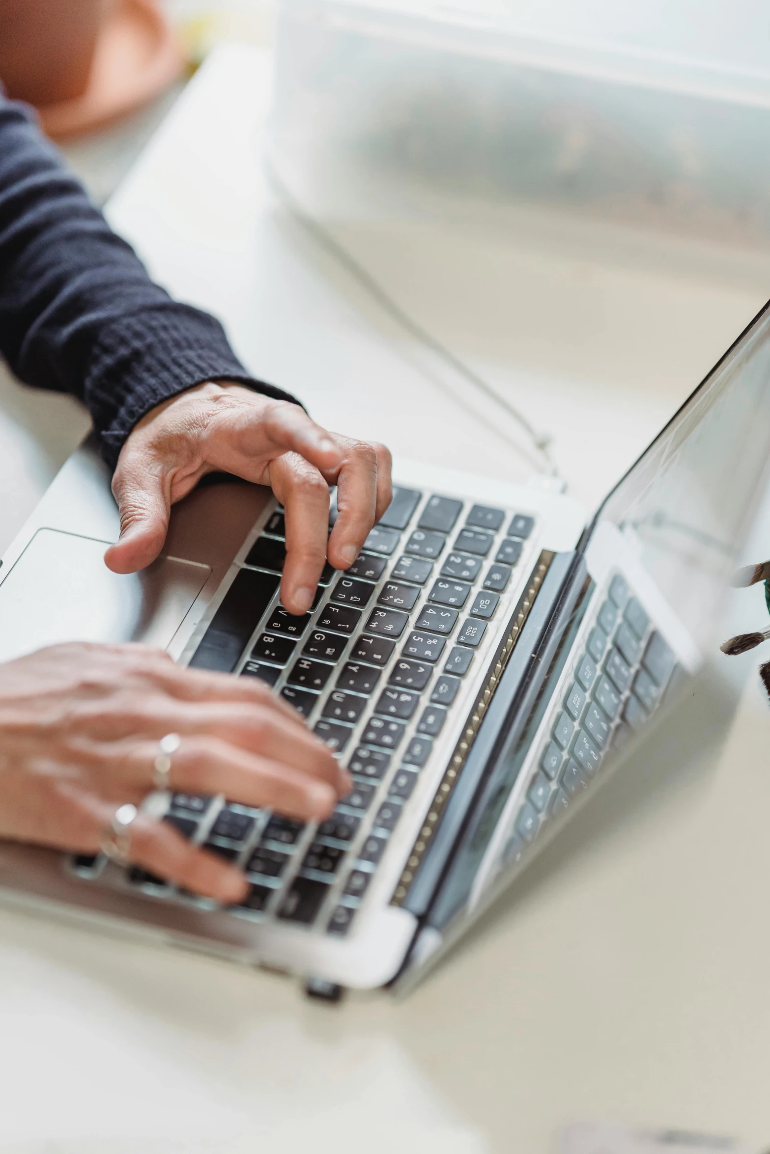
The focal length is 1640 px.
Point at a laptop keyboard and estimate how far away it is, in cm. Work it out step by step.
Location: (351, 693)
Edge pixels: (240, 914), (451, 499)
Size in the image = √((451 − 240)² + (914 − 499)²) = 466 px
Actual size ≈ 24.8 cm
Distance = focal length × actual size / size in the image = 1640 × 24.8 / 466 = 87.3 cm
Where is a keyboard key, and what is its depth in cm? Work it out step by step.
Location: (235, 621)
Edge pixels: (206, 668), (263, 572)
Size in the image = √((263 − 206)² + (668 − 572)²) = 112 px
Actual size ≈ 6.1 cm
Distance = focal length × actual size / size in the image = 1640 × 6.1 / 112 = 89.3 cm
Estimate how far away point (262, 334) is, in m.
1.09
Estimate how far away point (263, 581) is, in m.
0.91
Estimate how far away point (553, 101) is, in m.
1.09
